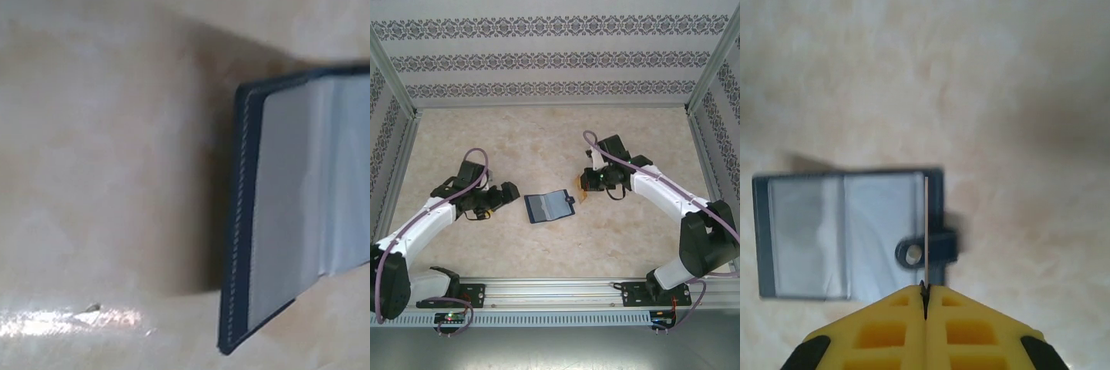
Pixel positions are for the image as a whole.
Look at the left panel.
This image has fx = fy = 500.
Q: Quick one: pixel 271,301 nearer the lens than pixel 9,138? Reply YES or NO.
A: NO.
Q: Quick one: pixel 114,180 nearer the lens than pixel 350,214? Reply YES or NO.
A: YES.
Q: Quick one: pixel 286,167 nearer the lens than the holder at 324,197? Reply YES or NO.
A: YES.
Q: Quick one: pixel 179,361 nearer the lens than pixel 365,216? Reply YES or NO.
A: YES.
Q: What's the distance between the holder at 324,197 and pixel 350,214, in cm?
A: 2 cm.
Q: Please give distance of pixel 179,361 from pixel 271,301. In cm, please.
A: 5 cm.
Q: Work out how far pixel 114,180 is from pixel 286,167. In cm, please.
A: 7 cm.
